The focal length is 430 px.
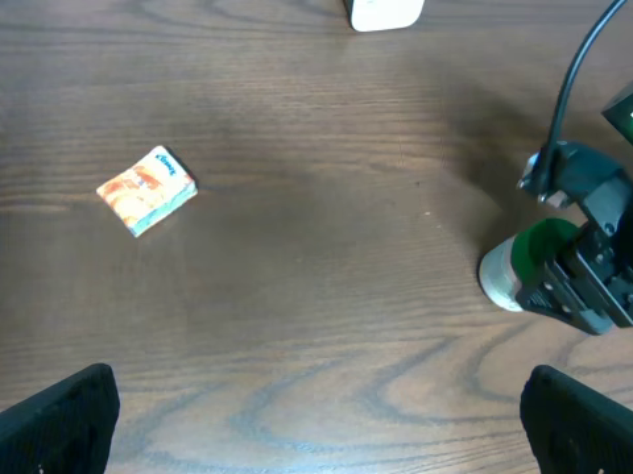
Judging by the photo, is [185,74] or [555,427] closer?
[555,427]

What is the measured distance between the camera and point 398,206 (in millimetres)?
451

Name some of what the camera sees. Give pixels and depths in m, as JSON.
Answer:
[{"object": "bottle", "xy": [501, 269], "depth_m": 0.390}]

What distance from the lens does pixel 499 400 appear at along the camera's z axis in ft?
1.300

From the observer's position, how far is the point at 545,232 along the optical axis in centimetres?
34.0

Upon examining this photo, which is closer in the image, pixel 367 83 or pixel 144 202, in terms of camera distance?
pixel 144 202

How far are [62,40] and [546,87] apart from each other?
57.3 centimetres

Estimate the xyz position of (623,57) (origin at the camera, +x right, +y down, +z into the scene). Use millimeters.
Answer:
(410, -240, 566)

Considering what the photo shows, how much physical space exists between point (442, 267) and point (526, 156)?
0.592ft

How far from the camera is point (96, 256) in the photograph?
1.300 ft

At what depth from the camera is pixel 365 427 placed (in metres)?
0.375

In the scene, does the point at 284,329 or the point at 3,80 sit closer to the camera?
the point at 284,329

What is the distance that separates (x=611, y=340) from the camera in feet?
1.409

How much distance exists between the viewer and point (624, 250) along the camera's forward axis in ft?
0.929

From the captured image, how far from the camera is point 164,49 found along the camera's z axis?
0.482 metres

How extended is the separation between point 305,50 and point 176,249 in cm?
27.9

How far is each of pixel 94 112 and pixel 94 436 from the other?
435mm

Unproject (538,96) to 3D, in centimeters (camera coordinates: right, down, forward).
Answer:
(27.4, -17.3, 52.5)
